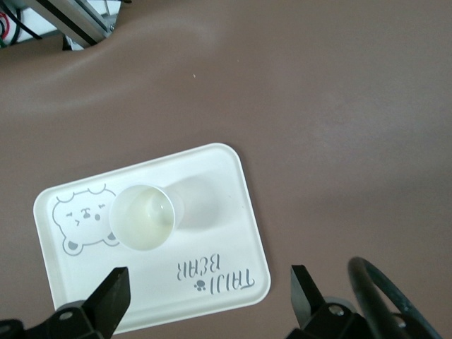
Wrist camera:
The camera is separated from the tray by 37.7 cm.
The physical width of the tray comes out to 31.6 cm.
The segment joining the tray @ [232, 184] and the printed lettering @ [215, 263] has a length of 11.1 cm.
